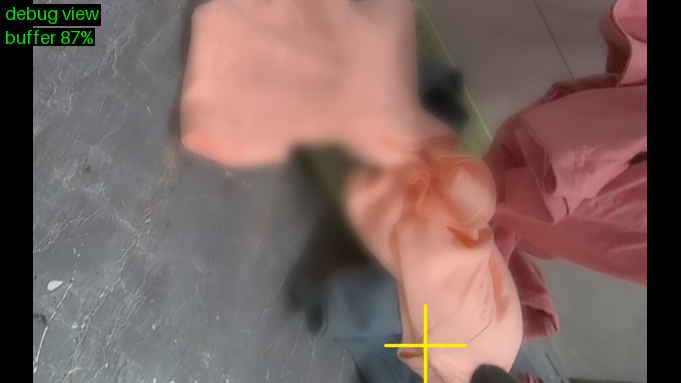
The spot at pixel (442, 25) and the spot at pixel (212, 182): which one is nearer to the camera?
The spot at pixel (212, 182)
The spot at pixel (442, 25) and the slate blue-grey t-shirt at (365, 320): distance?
About 332 millimetres
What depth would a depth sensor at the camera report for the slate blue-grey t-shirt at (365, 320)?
About 406 millimetres
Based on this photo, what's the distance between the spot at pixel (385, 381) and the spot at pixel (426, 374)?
About 37 millimetres
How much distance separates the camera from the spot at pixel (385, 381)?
About 464 millimetres
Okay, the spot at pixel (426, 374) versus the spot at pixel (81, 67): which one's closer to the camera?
The spot at pixel (81, 67)
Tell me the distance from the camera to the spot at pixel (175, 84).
About 367 millimetres
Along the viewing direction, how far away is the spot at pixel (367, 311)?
About 407 millimetres
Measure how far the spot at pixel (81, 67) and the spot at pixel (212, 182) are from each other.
About 133 millimetres
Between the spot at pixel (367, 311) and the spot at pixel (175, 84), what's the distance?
About 227 millimetres
